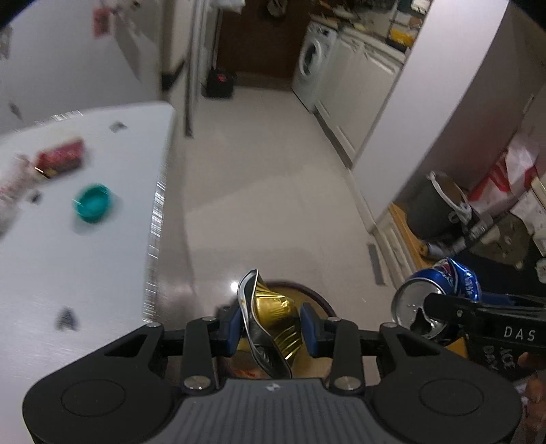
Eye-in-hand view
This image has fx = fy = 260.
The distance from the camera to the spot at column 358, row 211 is 1.47 meters.
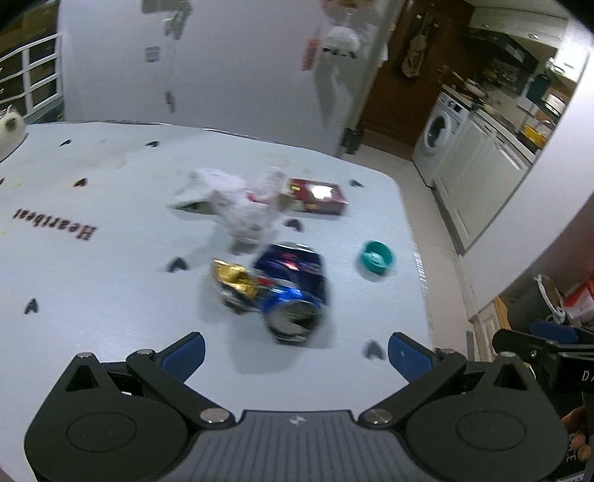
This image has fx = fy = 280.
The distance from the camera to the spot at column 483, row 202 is 1.46 meters.
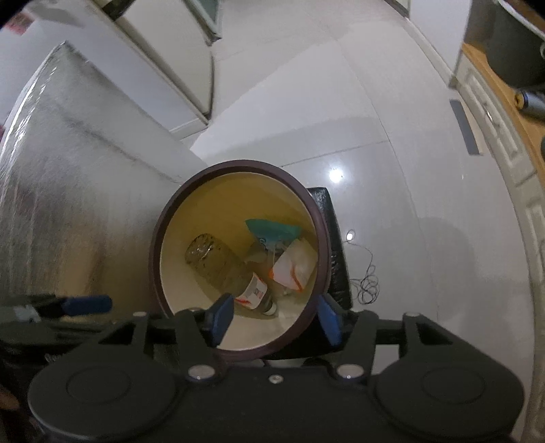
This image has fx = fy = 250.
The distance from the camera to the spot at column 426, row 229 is 0.69 meters.
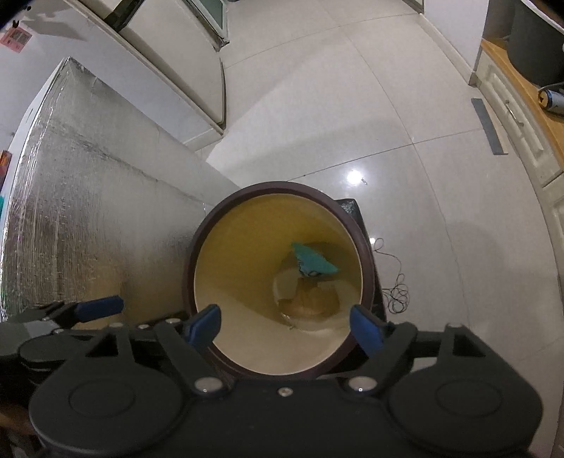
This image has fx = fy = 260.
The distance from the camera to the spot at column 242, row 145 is 0.99 meters.
